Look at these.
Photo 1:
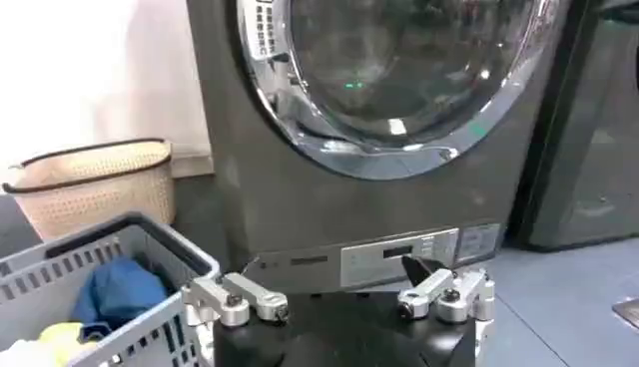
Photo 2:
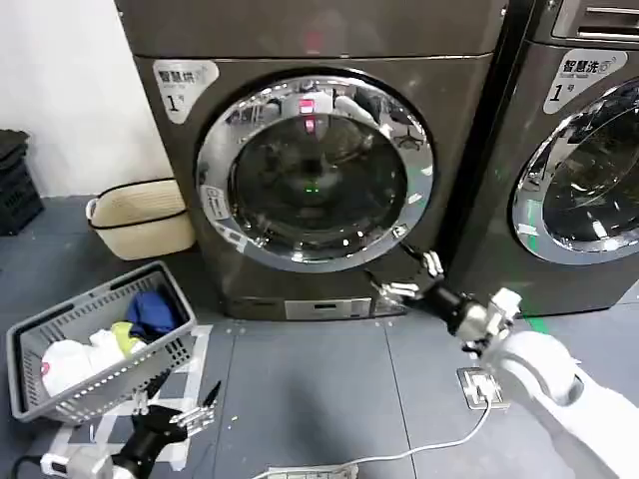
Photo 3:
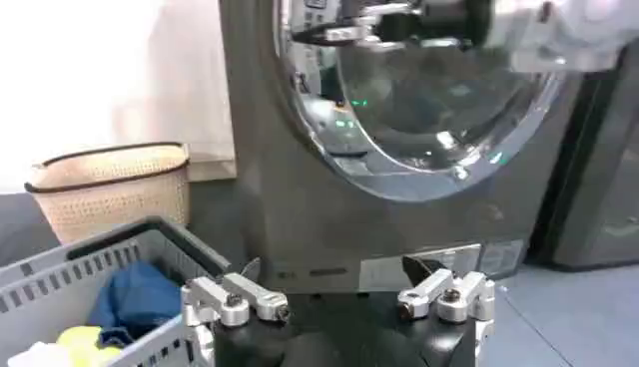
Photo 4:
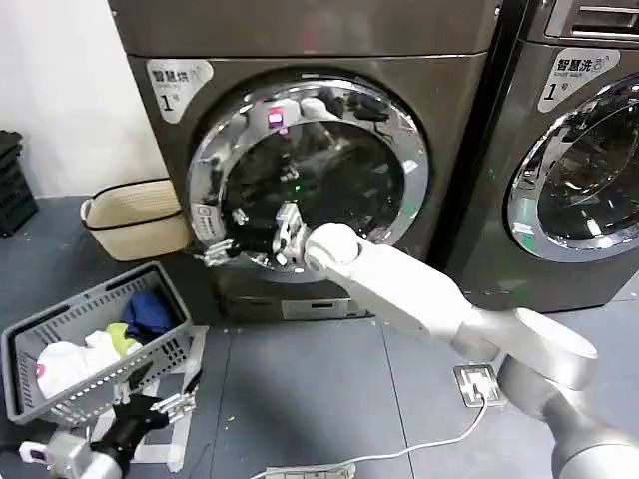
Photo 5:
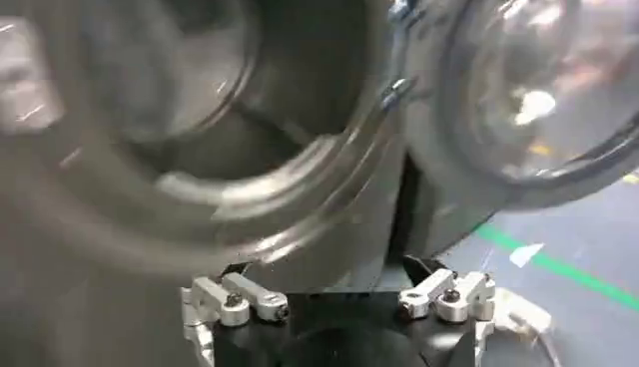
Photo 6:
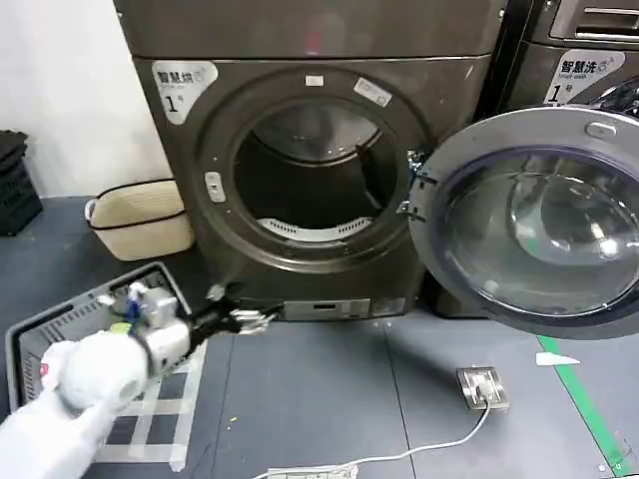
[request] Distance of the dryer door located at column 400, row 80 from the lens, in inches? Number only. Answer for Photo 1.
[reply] 24.0
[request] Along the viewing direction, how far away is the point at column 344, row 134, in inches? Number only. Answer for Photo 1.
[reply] 21.5
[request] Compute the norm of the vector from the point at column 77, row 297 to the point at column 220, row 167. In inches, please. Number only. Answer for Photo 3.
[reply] 38.4
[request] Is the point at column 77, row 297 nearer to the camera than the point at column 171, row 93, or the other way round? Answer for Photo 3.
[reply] point at column 77, row 297
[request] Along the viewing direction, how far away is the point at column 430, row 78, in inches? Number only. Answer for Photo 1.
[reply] 24.2
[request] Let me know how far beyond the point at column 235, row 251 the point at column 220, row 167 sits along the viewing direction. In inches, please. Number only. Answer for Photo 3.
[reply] 22.2
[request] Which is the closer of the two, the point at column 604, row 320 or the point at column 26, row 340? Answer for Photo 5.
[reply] point at column 26, row 340
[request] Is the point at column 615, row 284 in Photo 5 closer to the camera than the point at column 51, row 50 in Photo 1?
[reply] yes
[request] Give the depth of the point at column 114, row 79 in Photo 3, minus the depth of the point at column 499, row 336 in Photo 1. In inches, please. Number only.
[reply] 27.7
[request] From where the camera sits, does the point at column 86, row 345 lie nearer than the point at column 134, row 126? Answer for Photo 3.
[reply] yes
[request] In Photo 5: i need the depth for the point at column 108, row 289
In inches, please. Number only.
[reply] 14.5
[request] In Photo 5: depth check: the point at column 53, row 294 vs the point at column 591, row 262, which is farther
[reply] point at column 591, row 262
